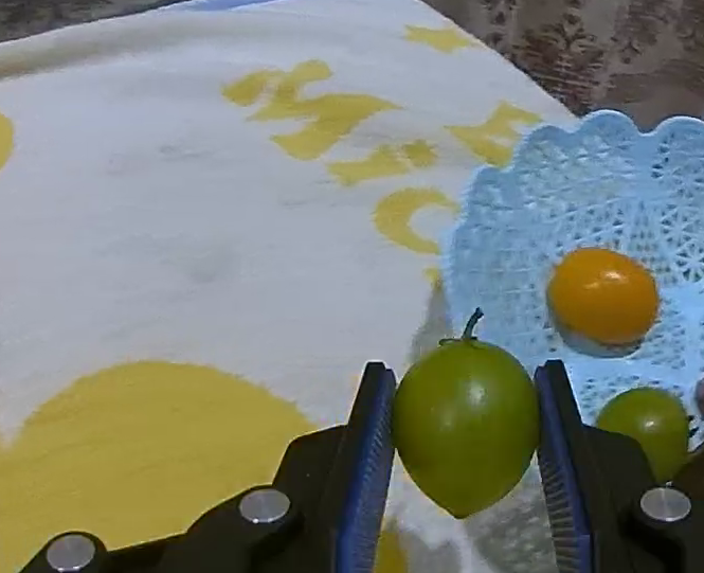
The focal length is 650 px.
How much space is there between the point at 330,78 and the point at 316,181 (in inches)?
3.38

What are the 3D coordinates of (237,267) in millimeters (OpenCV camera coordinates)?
(-49, -8, 276)

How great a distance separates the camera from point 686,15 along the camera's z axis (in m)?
0.820

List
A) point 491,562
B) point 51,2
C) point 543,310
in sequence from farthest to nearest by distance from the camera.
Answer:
point 51,2 > point 543,310 > point 491,562

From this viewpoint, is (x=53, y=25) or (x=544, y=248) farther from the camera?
(x=53, y=25)

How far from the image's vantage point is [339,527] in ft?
0.273

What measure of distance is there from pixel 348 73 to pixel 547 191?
164mm

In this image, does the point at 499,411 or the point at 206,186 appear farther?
the point at 206,186

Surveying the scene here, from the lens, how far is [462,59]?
39.6 cm

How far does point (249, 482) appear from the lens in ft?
0.701

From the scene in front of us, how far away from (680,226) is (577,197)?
0.185ft

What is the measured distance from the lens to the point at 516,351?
0.742 feet

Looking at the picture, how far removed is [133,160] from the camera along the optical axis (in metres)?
0.322

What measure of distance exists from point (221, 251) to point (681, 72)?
90.0 cm

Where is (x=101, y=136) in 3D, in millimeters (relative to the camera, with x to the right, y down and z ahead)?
(-142, -79, 337)

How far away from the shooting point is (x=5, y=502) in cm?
20.2

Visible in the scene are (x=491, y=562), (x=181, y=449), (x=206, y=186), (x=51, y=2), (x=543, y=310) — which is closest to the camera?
(x=491, y=562)

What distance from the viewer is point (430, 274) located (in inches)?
10.80

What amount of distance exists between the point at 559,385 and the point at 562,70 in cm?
61.0

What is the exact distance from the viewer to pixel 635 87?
2.860 ft

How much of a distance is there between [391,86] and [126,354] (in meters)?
0.214

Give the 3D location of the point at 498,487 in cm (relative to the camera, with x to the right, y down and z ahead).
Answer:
(2.6, 3.8, 11.6)

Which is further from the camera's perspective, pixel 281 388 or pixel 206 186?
pixel 206 186
